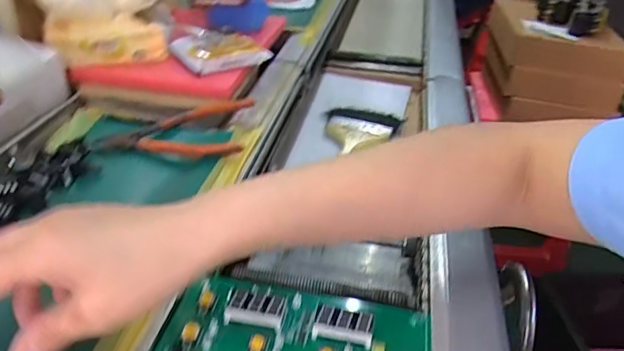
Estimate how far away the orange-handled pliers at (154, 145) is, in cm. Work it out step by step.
Opposite edges: (88, 147), (253, 100)
Actual size across the line of sight ≈ 17.4 cm
Size in pixels = √((253 - 88)² + (147 - 100)²) = 172 px
Focal length ≈ 510 px
Depth = focal length × actual size / size in pixels = 510 × 17.4 / 172 = 51.6 cm
